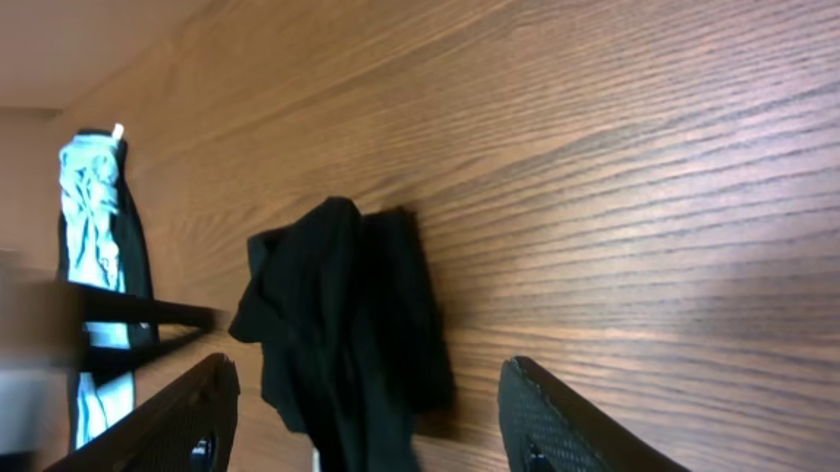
the black fabric at pixel (336, 310) left/right from fingers	left: 2 cm
